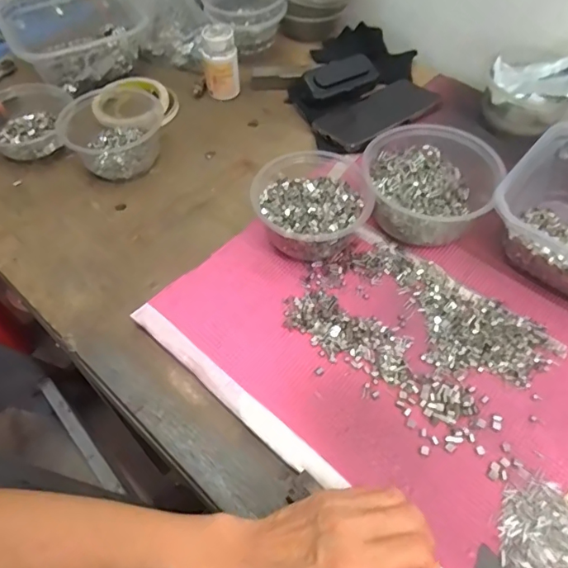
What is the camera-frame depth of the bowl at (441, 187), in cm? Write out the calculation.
Edge pixels: (363, 171), (506, 171)
Actual size across the view ≈ 14.8 cm
Size in pixels = 506 - 363 = 143 px
Focal length ≈ 500 px
Distance = focal length × actual size / size in pixels = 500 × 14.8 / 143 = 51.7 cm
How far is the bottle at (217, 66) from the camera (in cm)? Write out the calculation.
Edge pixels: (214, 23), (228, 100)
Actual size across the view ≈ 10.2 cm
Size in pixels = √((228 - 214)² + (100 - 23)²) = 78 px
Distance = focal length × actual size / size in pixels = 500 × 10.2 / 78 = 65.4 cm
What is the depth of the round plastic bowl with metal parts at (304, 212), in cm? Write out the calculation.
Edge pixels: (250, 202), (374, 202)
Actual size across the view ≈ 12.3 cm
Size in pixels = 374 - 250 = 124 px
Distance = focal length × actual size / size in pixels = 500 × 12.3 / 124 = 49.6 cm
